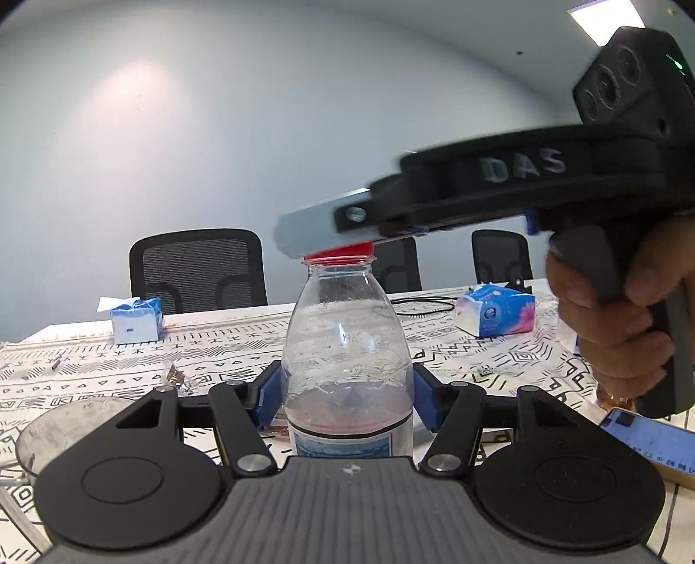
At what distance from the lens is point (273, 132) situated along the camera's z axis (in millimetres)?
1662

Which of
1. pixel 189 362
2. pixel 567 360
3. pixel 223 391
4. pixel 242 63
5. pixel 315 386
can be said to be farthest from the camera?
pixel 242 63

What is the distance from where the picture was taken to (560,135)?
63mm

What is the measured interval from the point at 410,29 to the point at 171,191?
229.9 cm

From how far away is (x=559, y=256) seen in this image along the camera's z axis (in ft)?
0.386

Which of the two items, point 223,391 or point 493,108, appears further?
point 493,108

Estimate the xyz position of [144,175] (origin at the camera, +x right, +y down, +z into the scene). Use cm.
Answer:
(-107.4, -62.1, 137.5)

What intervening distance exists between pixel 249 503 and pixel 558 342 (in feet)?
1.813

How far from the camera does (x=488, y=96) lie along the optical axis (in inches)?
95.10

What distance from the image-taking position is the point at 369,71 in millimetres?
1886

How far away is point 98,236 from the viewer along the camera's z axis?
50.73 inches

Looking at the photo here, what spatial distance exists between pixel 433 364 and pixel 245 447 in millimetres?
403

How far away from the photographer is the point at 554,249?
0.119 metres

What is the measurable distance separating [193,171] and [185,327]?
1173mm

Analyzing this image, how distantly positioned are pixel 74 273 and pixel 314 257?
1803mm

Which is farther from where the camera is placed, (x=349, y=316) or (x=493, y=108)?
(x=493, y=108)

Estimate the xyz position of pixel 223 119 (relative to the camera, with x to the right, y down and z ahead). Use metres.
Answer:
(-0.706, -0.972, 1.528)

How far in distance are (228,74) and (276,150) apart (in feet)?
1.960

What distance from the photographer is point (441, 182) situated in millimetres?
80

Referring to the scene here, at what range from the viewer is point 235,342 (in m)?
0.572

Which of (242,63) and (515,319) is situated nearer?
(515,319)

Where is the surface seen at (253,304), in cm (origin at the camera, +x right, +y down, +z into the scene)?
(-31.1, 3.5, 102.4)

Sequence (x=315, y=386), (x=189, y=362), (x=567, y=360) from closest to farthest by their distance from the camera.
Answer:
(x=315, y=386), (x=567, y=360), (x=189, y=362)
